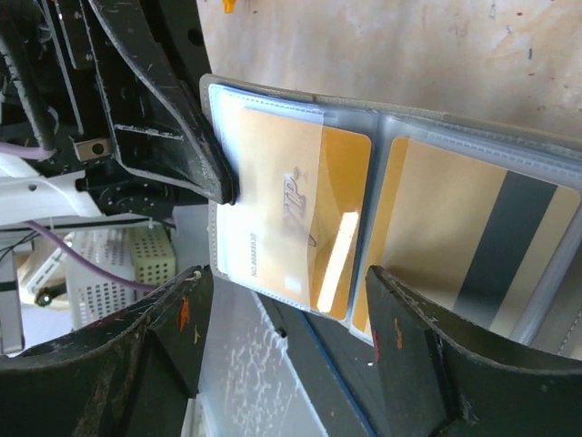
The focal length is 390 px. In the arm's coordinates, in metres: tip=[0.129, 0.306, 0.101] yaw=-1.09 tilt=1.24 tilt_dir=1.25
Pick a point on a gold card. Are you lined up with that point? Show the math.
Gold card: at (286, 229)
Where the gripper would land if lowered straight down: (334, 269)
Error right in the picture ≈ -0.017 m
Error up in the picture ≈ 0.015 m
Picture right, in the arm's axes = (cos(yaw), sin(yaw)) = (cos(-1.09), sin(-1.09)) = (0.462, -0.887)
Picture up, in the arm's axes = (-sin(yaw), cos(yaw)) = (0.887, 0.462)
Move = error right * picture right + error up * picture up = -0.017 * (0.462, -0.887) + 0.015 * (0.887, 0.462) = (0.005, 0.022) m
Goal = tip + move = (0.129, 0.306) + (0.005, 0.022) = (0.134, 0.328) m
Length of the move = sqrt(0.005^2 + 0.022^2) = 0.023 m
Lined up (within 0.02 m)? 0.023 >= 0.02, so no
